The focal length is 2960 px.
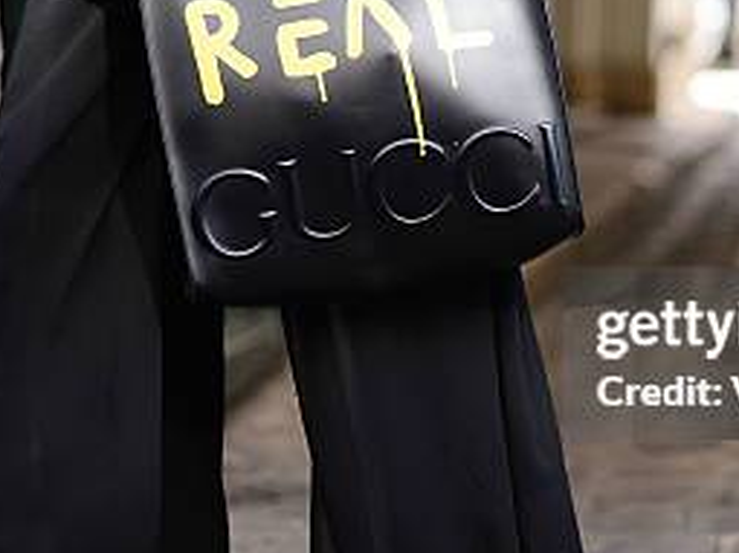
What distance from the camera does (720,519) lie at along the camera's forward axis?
5.32 m

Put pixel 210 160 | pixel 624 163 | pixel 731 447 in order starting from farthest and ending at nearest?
1. pixel 624 163
2. pixel 731 447
3. pixel 210 160

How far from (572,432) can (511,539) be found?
3.15 metres

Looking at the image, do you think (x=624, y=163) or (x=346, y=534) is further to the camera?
(x=624, y=163)

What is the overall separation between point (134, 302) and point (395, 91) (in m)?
0.41

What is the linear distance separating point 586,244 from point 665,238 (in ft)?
2.19

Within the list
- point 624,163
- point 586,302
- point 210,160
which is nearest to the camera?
point 210,160

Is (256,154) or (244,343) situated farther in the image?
(244,343)

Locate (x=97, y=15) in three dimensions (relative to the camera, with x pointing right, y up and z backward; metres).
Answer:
(-0.31, 0.30, -3.39)

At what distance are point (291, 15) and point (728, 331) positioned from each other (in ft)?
15.5

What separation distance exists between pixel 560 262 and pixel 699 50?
57.4ft

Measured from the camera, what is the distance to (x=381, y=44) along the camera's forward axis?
3260 mm

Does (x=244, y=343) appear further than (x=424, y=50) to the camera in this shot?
Yes

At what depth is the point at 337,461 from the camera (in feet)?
11.2

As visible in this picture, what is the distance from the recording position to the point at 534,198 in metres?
3.27

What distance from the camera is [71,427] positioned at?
3.38 metres

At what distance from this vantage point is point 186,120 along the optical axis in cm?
323

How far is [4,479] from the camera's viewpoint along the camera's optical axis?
336cm

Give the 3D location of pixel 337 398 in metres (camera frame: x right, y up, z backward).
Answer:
(-0.04, -0.14, -3.39)

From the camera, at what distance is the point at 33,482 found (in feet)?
11.0

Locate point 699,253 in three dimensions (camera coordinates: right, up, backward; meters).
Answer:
(1.14, 0.08, -10.23)

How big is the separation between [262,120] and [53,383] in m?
0.40

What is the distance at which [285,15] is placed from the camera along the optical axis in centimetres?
326
